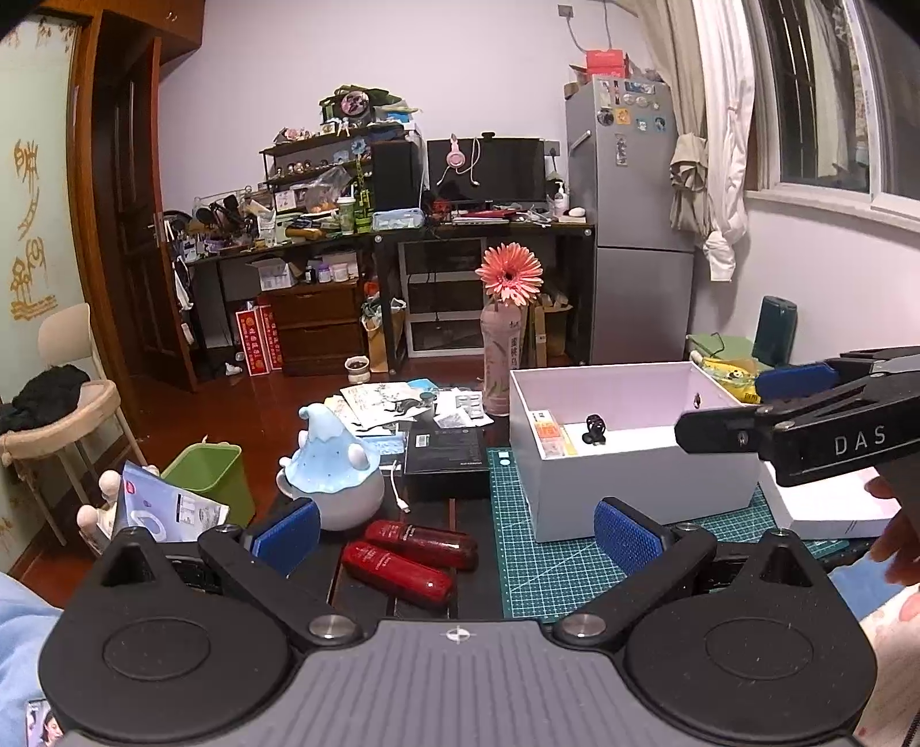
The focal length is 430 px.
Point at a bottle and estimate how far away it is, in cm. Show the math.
Location: (439, 548)
Edges: (364, 535), (477, 554)
Size in the image = √((477 - 364)² + (554 - 535)²) = 115 px
True size ≈ 11.7 cm
Depth = focal length × true size / size in the image = 430 × 11.7 / 115 = 43.7 cm
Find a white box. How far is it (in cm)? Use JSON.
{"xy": [643, 468], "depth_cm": 39.4}
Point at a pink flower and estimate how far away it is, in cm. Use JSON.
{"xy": [509, 270], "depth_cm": 59.3}
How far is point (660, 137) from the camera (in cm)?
142.6
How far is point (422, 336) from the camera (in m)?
2.259
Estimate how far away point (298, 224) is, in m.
1.830
